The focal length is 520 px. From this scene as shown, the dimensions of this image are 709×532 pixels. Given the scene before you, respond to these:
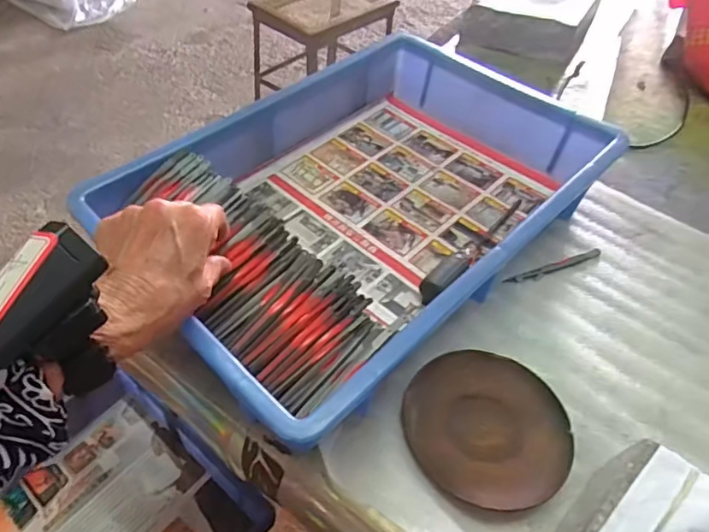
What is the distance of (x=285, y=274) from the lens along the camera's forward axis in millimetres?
397

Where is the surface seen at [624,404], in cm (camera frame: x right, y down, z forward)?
(20.6, 10.6, 41.5)

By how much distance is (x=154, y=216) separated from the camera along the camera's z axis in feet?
1.002

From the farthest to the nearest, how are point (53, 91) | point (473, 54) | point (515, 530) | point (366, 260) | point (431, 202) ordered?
point (53, 91)
point (473, 54)
point (431, 202)
point (366, 260)
point (515, 530)

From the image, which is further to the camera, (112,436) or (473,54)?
(473,54)

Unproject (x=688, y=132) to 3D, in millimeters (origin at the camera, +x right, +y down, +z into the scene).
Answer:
(404, -163, 664)

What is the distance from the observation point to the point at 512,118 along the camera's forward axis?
22.42 inches

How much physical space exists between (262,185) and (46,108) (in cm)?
133.5

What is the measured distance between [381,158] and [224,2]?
1776mm

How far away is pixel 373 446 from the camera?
1.192ft

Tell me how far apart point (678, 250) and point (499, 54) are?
1.256 ft

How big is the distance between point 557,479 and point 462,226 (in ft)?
0.801

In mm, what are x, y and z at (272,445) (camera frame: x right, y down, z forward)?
(-60, 129, 369)

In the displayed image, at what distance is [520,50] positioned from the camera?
0.748 metres

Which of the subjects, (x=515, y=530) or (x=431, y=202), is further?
(x=431, y=202)

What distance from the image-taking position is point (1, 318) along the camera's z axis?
0.215 metres

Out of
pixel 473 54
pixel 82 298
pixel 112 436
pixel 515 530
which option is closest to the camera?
pixel 82 298

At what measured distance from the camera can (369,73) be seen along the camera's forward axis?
60.8 cm

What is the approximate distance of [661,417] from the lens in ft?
1.347

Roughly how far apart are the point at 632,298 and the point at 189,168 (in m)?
0.412

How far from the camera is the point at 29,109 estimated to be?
4.881ft

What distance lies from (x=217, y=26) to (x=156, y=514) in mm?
1762

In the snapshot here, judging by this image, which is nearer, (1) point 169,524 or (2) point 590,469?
(2) point 590,469
